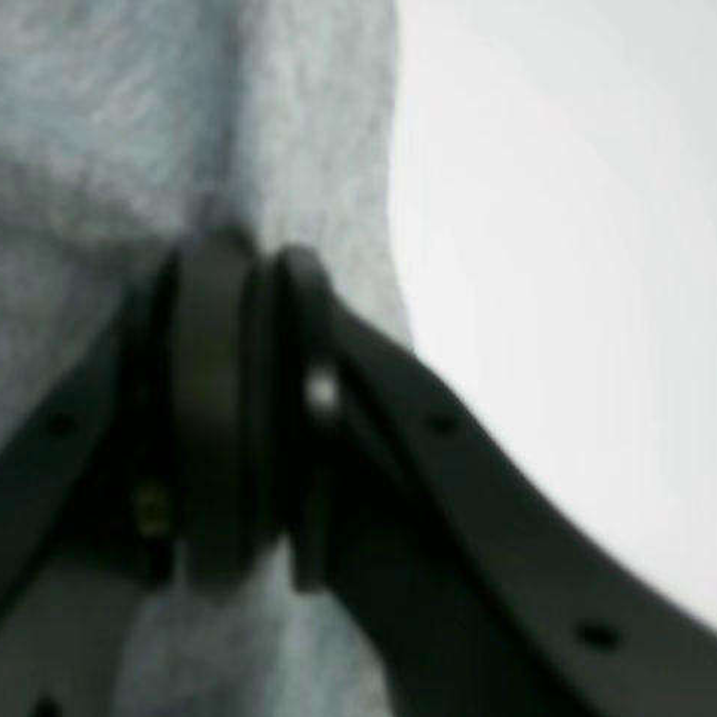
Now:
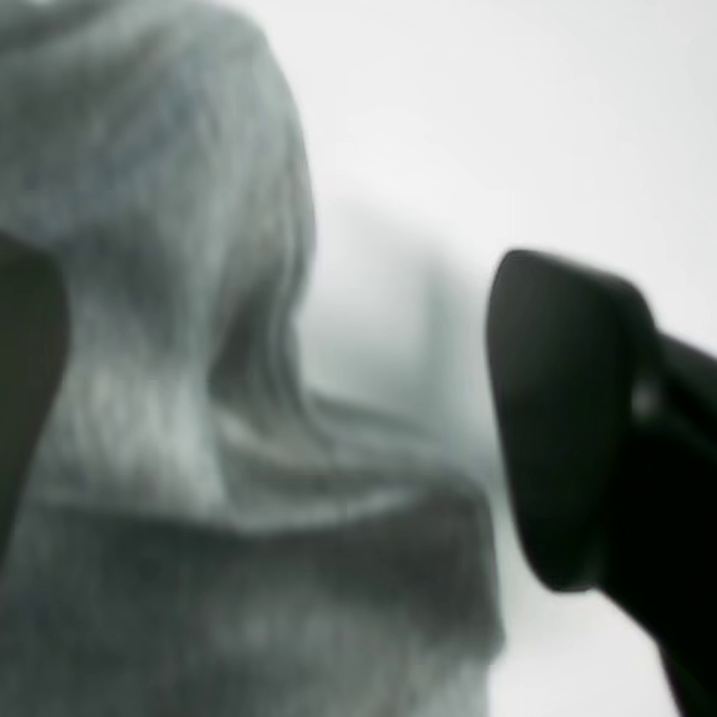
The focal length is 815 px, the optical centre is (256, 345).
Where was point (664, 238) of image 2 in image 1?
[627, 435]
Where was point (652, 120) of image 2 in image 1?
[611, 331]
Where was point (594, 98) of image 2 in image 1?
[560, 311]
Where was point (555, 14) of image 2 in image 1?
[524, 239]
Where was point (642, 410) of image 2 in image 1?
on the gripper
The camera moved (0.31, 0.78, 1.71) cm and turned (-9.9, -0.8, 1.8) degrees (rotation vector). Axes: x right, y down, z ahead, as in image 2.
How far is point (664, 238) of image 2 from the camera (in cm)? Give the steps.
Match in image 1: (627, 435)
Lens distortion: small
Without the rotation = (627, 435) rotated by (9.9, 0.8, -1.8) degrees = (640, 282)
Parallax in y = 282 − 238 = 44 px
Pixels from centre = 282 − 345 = -63 px
Depth = (focal length × move down − pixels from centre × move ahead) ÷ parallax = (815 × 0.78 − (-63) × 1.71) ÷ 44 = (635.7 − (-107.73)) ÷ 44 = 743.43 ÷ 44 = 16.9 cm
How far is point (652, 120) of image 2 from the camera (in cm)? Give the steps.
Match in image 1: (611, 331)
Lens distortion: small
Without the rotation = (611, 331) rotated by (9.9, 0.8, -1.8) degrees = (629, 176)
Parallax in y = 176 − 120 = 56 px
Pixels from centre = 176 − 345 = -169 px
Depth = (focal length × move down − pixels from centre × move ahead) ÷ parallax = (815 × 0.78 − (-169) × 1.71) ÷ 56 = (635.7 − (-288.99)) ÷ 56 = 924.69 ÷ 56 = 16.5 cm
